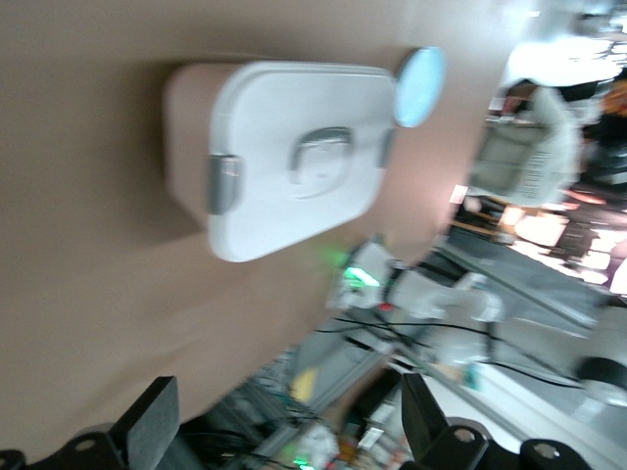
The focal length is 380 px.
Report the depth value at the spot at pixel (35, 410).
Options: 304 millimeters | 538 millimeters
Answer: 538 millimeters
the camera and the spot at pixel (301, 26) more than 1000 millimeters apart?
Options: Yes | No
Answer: No
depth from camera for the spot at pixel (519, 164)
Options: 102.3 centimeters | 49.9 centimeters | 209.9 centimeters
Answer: 209.9 centimeters
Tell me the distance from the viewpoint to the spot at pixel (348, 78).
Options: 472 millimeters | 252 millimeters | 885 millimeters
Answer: 472 millimeters
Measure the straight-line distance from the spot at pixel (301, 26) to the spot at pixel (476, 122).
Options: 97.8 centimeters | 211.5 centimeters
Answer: 97.8 centimeters
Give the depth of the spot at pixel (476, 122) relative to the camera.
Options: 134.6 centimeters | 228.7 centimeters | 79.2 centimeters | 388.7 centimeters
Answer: 134.6 centimeters
